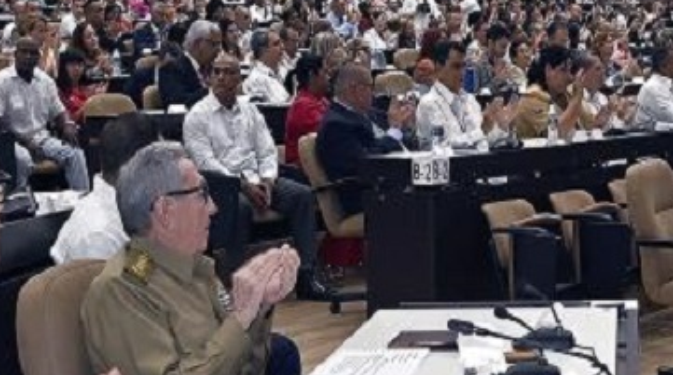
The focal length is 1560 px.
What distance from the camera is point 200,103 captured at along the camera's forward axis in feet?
28.3

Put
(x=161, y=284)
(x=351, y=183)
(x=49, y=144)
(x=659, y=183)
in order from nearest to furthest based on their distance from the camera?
(x=161, y=284)
(x=659, y=183)
(x=351, y=183)
(x=49, y=144)

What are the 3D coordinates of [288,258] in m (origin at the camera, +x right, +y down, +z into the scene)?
(-0.11, 0.16, 3.48)

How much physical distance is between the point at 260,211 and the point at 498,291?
69.3 inches

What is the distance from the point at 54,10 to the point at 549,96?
861 cm

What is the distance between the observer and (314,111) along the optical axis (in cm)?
927

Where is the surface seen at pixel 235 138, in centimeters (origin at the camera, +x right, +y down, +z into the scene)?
(-54, -26, 859)

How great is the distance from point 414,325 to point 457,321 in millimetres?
449

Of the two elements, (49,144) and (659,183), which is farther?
(49,144)

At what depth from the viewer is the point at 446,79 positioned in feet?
29.7

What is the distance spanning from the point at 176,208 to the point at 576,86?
20.4 ft

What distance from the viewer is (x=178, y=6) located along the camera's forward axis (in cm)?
1758

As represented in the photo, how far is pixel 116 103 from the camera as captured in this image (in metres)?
9.62

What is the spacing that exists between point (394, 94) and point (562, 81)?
5.60ft

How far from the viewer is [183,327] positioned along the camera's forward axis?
3540 mm

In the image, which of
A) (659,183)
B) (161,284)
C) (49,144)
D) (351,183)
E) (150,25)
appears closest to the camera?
(161,284)

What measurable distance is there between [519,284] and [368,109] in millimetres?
2214

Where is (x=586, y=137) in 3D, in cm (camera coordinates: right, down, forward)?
(140, -29, 872)

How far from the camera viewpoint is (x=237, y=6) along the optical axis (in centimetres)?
1627

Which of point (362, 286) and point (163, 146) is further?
point (362, 286)

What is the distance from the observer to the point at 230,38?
13.3 metres

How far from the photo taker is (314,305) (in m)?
8.36
